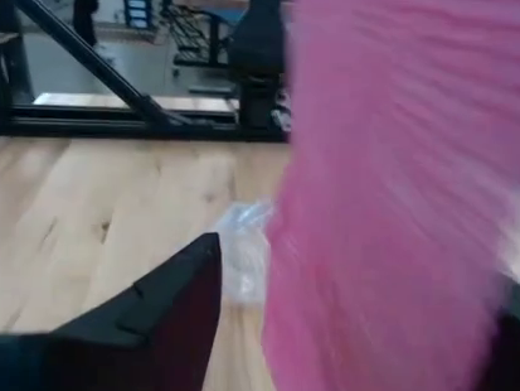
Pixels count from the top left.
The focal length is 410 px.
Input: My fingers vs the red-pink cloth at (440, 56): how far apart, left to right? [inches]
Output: Right by 0.7 inches
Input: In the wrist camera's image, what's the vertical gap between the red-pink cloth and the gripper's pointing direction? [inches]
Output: Up by 2.1 inches
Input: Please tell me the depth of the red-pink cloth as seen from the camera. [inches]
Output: About 2.6 inches
